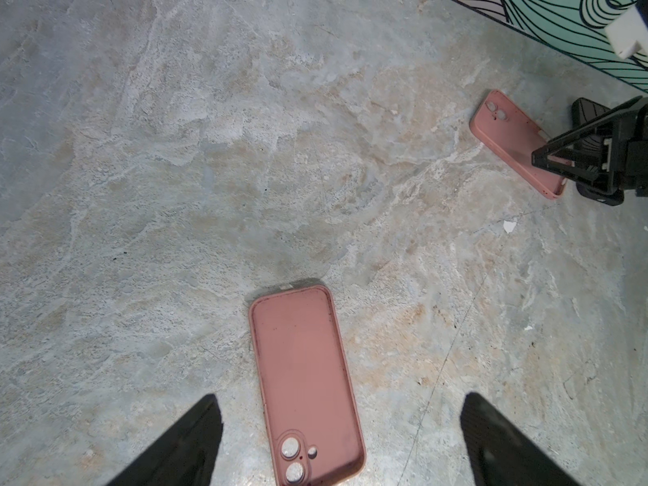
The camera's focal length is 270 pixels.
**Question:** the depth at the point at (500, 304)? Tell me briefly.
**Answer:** Around 11.5 inches.

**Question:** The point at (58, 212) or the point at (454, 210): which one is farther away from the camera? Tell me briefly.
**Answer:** That's the point at (454, 210).

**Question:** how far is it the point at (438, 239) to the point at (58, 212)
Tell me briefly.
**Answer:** approx 13.7 inches

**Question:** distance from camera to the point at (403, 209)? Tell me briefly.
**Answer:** 11.7 inches from the camera.

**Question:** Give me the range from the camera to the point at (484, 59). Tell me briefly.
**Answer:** About 15.0 inches from the camera.

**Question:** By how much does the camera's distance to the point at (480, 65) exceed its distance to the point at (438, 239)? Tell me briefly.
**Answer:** It's 3.2 inches deeper.

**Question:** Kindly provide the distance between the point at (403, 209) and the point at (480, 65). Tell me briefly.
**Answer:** 10.0 inches

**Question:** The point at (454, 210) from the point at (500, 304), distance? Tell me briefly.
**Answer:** I get 4.4 inches.

